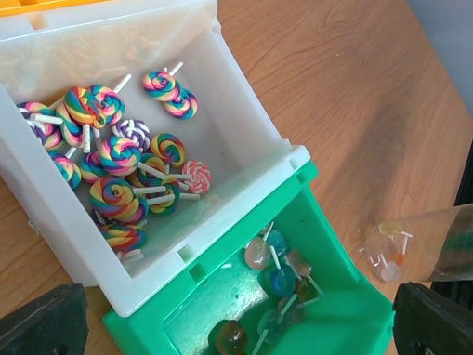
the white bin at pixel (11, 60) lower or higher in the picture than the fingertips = higher
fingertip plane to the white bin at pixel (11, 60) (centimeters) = 8.3
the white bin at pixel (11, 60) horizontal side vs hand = left
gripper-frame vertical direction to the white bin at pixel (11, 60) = up
